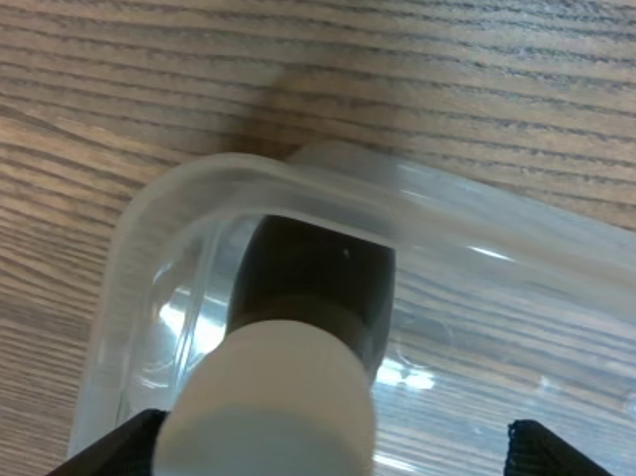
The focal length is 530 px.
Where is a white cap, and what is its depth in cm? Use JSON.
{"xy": [262, 460], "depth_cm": 6.7}
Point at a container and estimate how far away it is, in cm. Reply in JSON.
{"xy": [572, 326], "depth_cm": 18.3}
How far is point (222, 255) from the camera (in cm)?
18.2
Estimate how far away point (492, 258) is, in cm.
17.7
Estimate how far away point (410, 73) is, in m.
0.158
